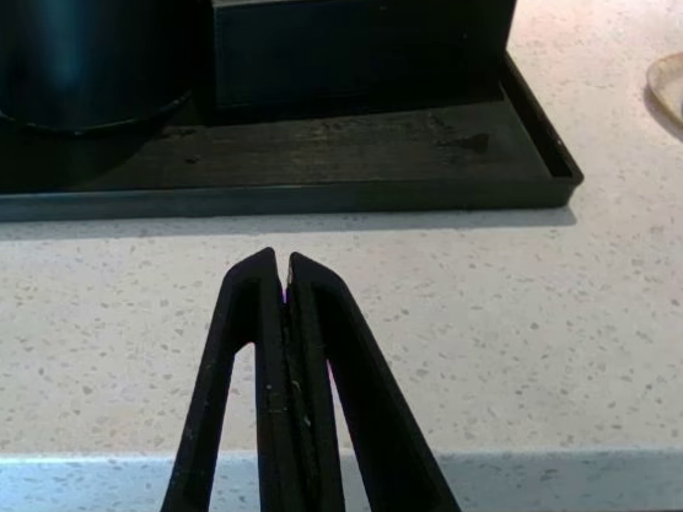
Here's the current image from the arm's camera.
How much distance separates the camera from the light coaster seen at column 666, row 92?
19.6 inches.
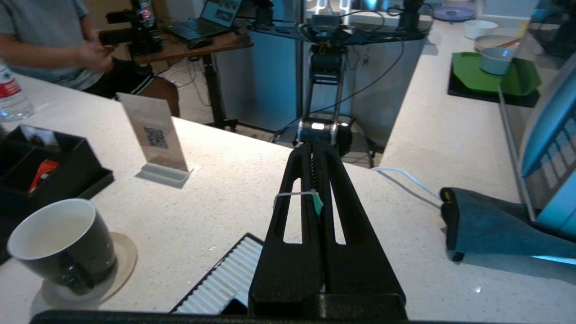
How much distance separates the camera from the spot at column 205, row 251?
16.6 inches.
